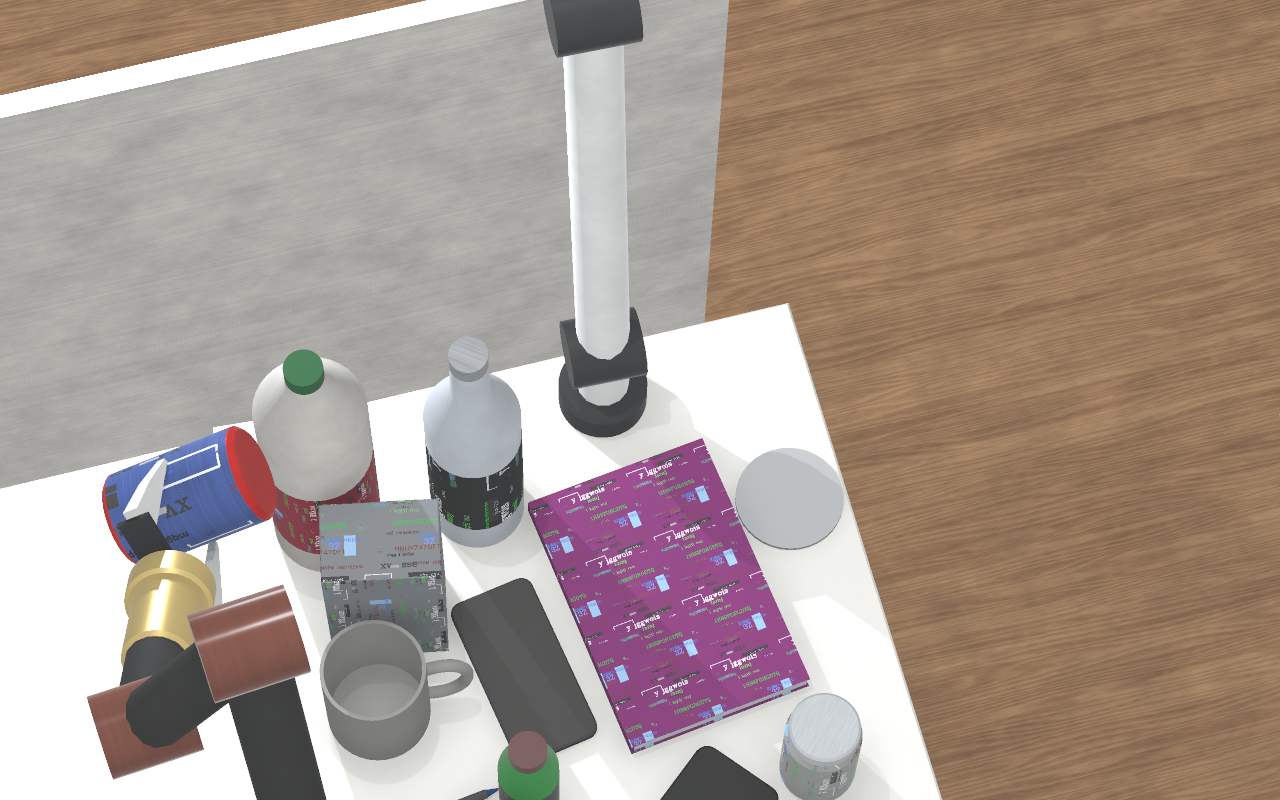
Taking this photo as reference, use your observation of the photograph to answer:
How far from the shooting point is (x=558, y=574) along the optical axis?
3.018 metres

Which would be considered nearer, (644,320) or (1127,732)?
(644,320)

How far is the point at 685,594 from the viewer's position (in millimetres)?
3011

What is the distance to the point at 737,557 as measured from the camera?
302.5 centimetres

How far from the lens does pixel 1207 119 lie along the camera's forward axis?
4273 mm

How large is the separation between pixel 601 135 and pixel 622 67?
68mm

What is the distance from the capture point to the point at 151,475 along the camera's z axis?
106.06 inches

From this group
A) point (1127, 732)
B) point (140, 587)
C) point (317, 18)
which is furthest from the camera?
point (317, 18)

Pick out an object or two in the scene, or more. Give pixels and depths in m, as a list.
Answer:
- phone (523,665): 2.995 m
- book (667,595): 3.011 m

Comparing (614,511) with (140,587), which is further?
(614,511)

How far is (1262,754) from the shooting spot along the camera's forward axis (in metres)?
3.972

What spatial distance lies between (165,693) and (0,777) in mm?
568

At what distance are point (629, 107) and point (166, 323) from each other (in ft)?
1.595

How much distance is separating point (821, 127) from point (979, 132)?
0.592 feet

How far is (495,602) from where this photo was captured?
9.896ft

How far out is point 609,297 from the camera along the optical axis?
113.99 inches

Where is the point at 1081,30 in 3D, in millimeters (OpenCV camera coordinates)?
(510, -427, 4317)

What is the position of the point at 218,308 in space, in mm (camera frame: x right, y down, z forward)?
(-386, -84, 3416)
